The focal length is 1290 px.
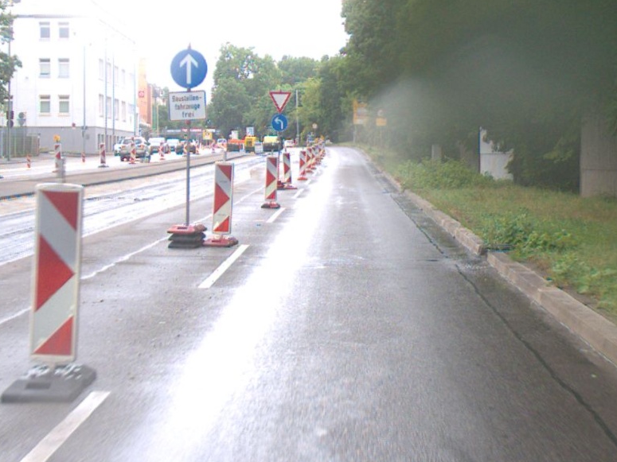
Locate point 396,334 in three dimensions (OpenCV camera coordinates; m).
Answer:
(0.76, 0.84, 11.02)

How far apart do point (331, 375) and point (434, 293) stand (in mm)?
5055

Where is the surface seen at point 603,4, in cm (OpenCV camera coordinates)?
(343, -251, 1466)

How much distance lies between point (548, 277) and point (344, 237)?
28.5 ft

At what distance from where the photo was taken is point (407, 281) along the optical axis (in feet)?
49.5

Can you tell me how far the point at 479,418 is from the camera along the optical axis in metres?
7.51

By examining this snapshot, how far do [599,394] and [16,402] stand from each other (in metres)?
3.64

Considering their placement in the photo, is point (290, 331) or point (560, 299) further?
point (560, 299)

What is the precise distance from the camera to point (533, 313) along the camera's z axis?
1241 cm

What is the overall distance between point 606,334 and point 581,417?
281 centimetres

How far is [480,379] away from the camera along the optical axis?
8.88 m

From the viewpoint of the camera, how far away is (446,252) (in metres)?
19.9

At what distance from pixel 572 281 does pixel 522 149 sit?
102 feet

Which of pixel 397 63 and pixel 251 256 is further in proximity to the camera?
pixel 397 63

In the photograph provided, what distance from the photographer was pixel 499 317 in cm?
1217

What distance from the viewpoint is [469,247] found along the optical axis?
20.6 metres

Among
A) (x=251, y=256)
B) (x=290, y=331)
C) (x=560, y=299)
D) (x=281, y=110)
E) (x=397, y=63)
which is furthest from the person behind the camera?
(x=397, y=63)

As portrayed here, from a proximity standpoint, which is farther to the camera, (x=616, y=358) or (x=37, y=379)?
(x=616, y=358)

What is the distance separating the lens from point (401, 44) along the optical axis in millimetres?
64478

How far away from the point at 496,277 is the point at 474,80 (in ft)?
93.9

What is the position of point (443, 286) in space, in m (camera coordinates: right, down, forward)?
(1.54, 0.60, 14.69)

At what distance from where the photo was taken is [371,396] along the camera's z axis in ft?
27.3

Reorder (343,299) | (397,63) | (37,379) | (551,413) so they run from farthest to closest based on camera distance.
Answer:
(397,63) → (343,299) → (37,379) → (551,413)
